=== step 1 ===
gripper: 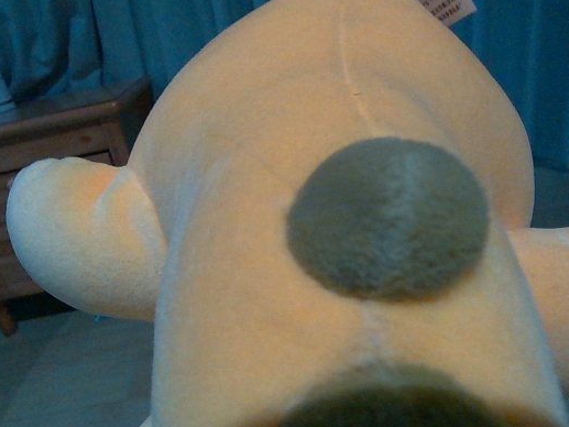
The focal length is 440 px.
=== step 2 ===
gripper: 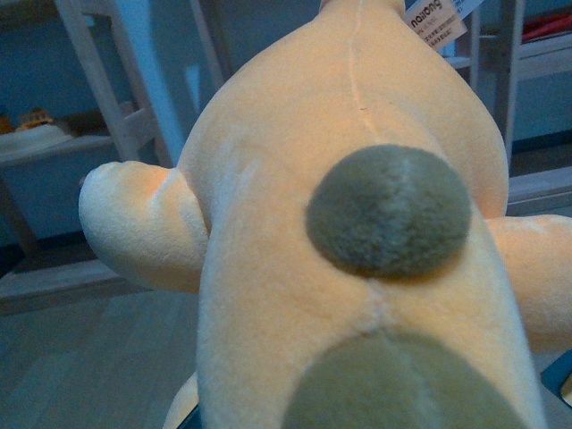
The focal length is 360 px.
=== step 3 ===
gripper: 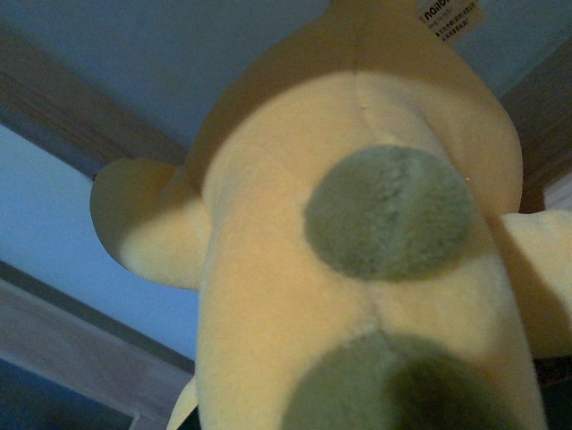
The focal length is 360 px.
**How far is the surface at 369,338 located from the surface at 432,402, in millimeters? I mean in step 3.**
17 mm

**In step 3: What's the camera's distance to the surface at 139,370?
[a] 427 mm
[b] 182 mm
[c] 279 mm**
a

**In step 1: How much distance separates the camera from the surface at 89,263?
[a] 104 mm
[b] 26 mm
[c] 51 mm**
a

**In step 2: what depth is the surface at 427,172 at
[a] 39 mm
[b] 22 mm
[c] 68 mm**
c

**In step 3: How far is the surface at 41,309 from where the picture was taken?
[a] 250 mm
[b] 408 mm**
b

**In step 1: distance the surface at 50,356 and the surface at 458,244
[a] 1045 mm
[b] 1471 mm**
a

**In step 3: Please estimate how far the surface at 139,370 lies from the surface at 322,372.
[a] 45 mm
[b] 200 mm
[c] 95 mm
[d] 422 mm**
d

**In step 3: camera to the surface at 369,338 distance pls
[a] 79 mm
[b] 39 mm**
a

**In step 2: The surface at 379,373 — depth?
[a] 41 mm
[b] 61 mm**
b

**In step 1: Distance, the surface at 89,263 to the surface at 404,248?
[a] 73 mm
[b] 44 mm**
a

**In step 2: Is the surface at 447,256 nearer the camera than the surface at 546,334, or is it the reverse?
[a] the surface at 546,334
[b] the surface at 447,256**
b

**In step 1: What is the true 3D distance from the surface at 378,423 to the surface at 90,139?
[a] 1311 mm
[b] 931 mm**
b

